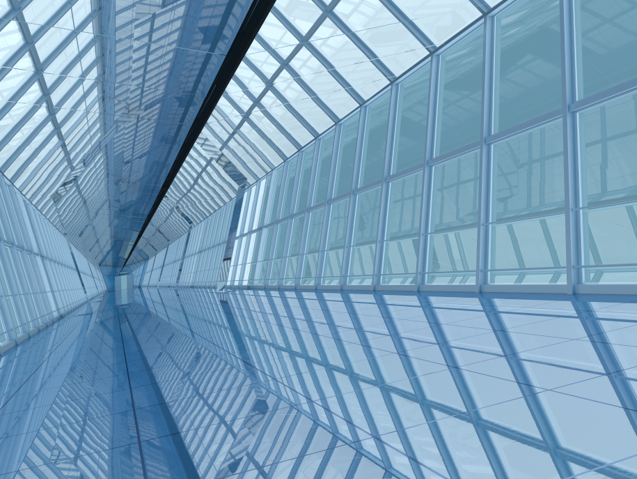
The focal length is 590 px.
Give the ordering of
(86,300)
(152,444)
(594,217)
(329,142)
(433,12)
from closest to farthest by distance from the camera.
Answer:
1. (152,444)
2. (433,12)
3. (86,300)
4. (329,142)
5. (594,217)

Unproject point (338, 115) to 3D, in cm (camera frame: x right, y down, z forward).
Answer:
(55, -328, 1594)

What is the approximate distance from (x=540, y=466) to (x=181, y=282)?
1642 inches

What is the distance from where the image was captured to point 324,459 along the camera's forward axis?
2.94 metres

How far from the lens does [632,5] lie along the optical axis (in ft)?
162

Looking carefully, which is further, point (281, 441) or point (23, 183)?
point (23, 183)

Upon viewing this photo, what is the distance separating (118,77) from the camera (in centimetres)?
883

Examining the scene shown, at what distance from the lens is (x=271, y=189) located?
25.0m

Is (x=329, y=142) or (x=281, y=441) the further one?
(x=329, y=142)

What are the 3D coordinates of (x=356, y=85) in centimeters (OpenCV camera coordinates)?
(82, -324, 1250)

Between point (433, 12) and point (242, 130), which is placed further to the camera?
point (242, 130)

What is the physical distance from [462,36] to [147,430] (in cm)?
914

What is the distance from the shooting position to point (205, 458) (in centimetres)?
324

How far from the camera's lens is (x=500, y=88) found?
147 ft

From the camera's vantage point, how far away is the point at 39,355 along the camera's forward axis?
9.85 meters

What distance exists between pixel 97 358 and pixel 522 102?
4324 cm

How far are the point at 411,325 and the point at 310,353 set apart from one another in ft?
4.34

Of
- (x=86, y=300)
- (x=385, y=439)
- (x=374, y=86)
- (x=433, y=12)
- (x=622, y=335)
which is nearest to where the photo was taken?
(x=385, y=439)

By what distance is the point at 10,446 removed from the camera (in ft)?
13.5

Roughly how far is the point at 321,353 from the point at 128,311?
15784mm

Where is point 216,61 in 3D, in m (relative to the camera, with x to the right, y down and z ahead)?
(-1.43, -2.39, 7.92)

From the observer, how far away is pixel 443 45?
1127cm

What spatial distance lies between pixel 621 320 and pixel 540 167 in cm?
4239
